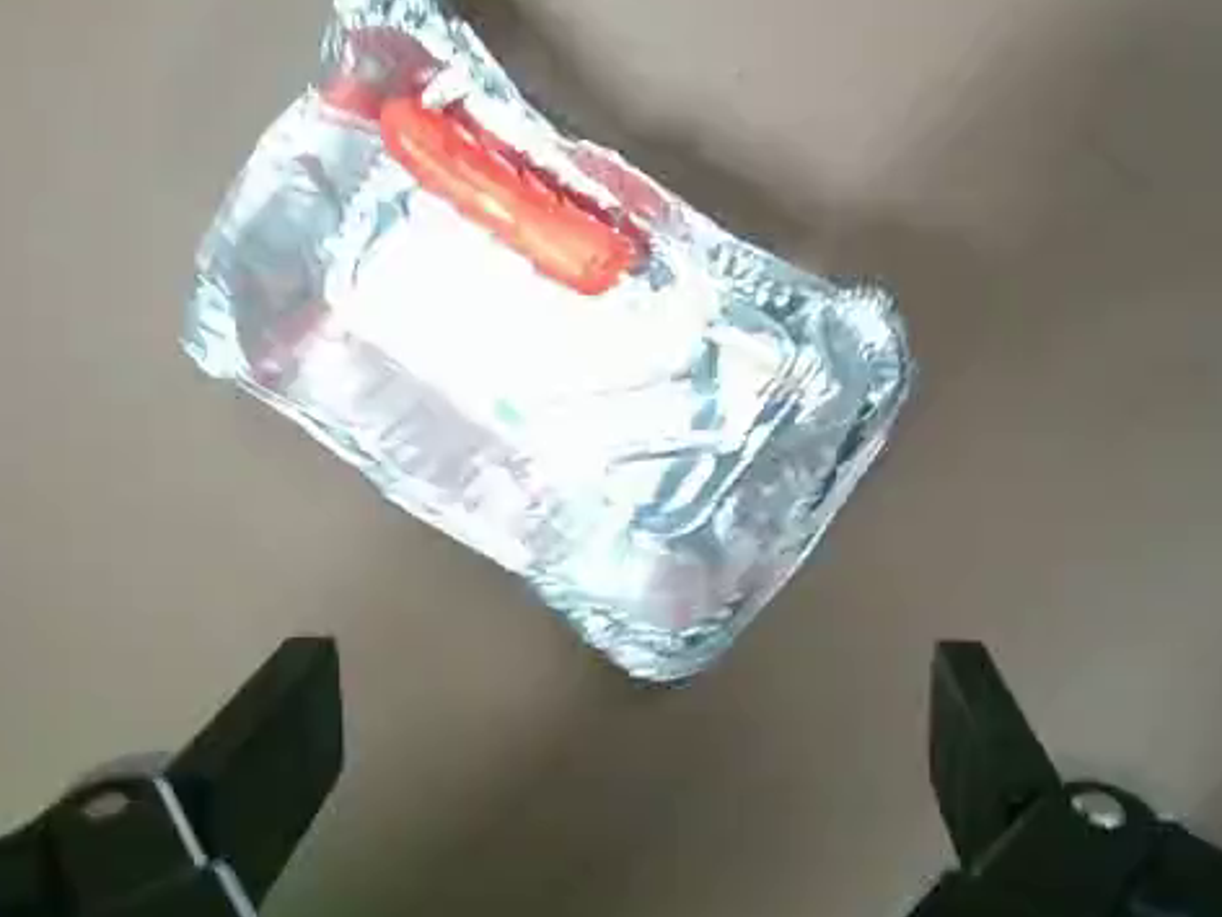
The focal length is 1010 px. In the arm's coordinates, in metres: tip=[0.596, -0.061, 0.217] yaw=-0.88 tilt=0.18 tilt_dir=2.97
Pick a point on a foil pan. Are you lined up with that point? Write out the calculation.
Foil pan: pixel (757, 449)
Where the gripper would land: (759, 342)
Offset right in the picture ≈ -0.001 m
Offset up in the picture ≈ -0.038 m
Picture right, in the arm's axes = (cos(yaw), sin(yaw)) = (cos(-0.88), sin(-0.88)) = (0.637, -0.771)
Picture up, in the arm's axes = (-sin(yaw), cos(yaw)) = (0.771, 0.637)
Move = offset right × picture right + offset up × picture up = -0.001 × (0.637, -0.771) + (-0.038) × (0.771, 0.637) = (-0.030, -0.023) m
New position = tip + move = (0.596, -0.061) + (-0.030, -0.023) = (0.566, -0.084) m
Length of the move = √((-0.030)² + (-0.023)²) = 0.038 m
Lined up (within 0.02 m)? 0.038 ≥ 0.02, so no
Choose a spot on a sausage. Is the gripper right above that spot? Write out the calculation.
Sausage: pixel (511, 192)
Where the gripper would land: (759, 342)
Offset right in the picture ≈ -0.084 m
Offset up in the picture ≈ 0.050 m
Picture right, in the arm's axes = (cos(yaw), sin(yaw)) = (cos(-0.88), sin(-0.88)) = (0.637, -0.771)
Picture up, in the arm's axes = (-sin(yaw), cos(yaw)) = (0.771, 0.637)
Move = offset right × picture right + offset up × picture up = -0.084 × (0.637, -0.771) + 0.050 × (0.771, 0.637) = (-0.015, 0.097) m
New position = tip + move = (0.596, -0.061) + (-0.015, 0.097) = (0.581, 0.036) m
Length of the move = √((-0.015)² + 0.097²) = 0.098 m
Lined up (within 0.02 m)? 0.098 ≥ 0.02, so no
